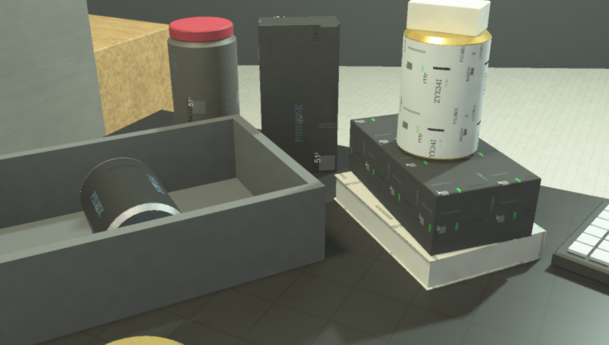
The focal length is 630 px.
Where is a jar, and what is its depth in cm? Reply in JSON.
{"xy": [203, 69], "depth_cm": 77.5}
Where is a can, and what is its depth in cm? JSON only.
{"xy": [442, 94], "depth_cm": 53.2}
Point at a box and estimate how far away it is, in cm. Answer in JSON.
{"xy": [301, 88], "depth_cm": 69.7}
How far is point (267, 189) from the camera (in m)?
0.64
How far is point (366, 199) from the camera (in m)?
0.62
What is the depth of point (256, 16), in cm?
342.5
